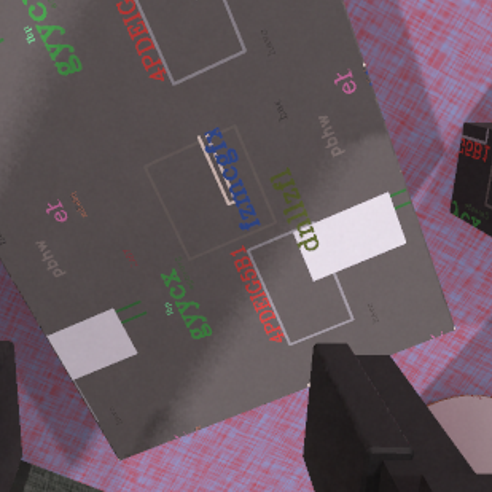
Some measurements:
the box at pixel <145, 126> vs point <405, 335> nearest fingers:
the box at pixel <145, 126>
